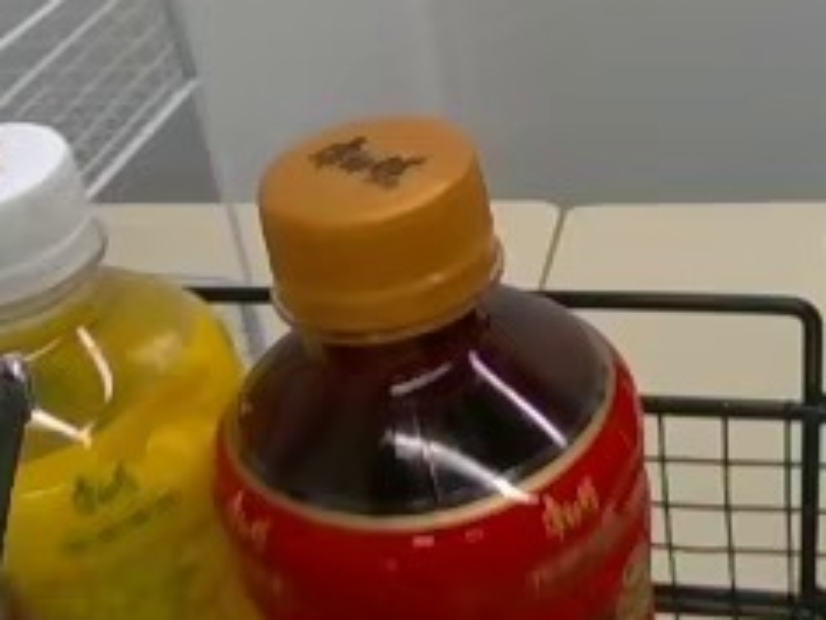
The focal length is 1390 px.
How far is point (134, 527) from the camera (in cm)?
20.5
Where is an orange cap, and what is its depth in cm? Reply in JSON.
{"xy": [372, 208], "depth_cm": 17.5}
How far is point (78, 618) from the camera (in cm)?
20.6
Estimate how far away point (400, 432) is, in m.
0.186
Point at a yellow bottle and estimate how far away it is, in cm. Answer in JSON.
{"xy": [117, 558], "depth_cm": 20.4}
